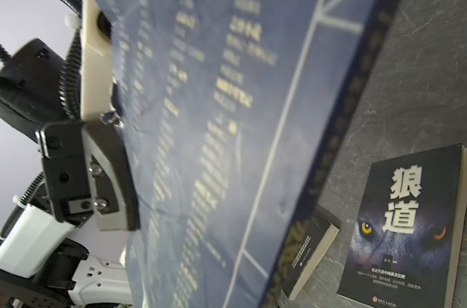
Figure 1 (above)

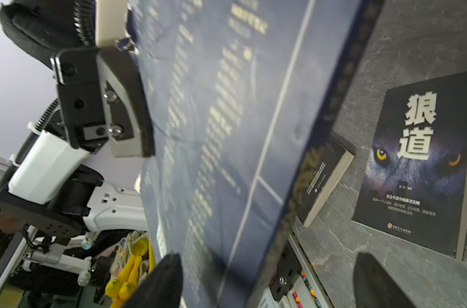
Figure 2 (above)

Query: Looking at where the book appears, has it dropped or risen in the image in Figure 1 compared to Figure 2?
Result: dropped
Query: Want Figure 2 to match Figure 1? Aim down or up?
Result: up
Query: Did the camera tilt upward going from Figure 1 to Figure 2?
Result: no
